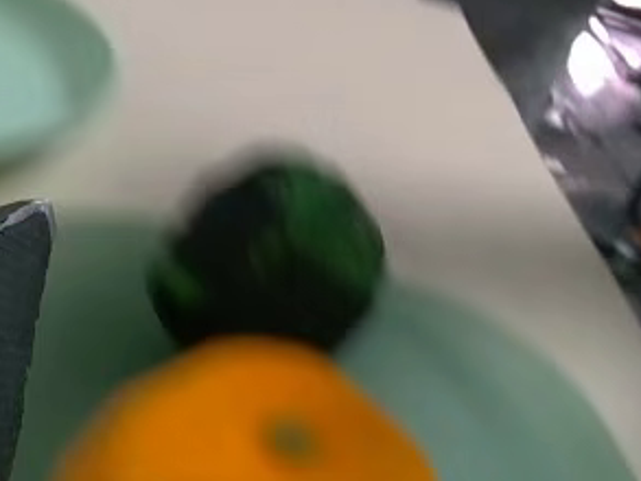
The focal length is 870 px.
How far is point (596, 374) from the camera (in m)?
0.290
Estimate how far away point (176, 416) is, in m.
0.147
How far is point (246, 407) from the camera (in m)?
0.152
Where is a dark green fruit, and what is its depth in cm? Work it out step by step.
Position in the image: (278, 250)
Edges: (163, 250), (384, 257)
Apparent size = √((384 − 163)² + (257 − 250)²) = 221 px
Physical size ≈ 5.7 cm
Depth = focal length × physical size ÷ apparent size = 870 × 5.7 ÷ 221 = 22.4 cm
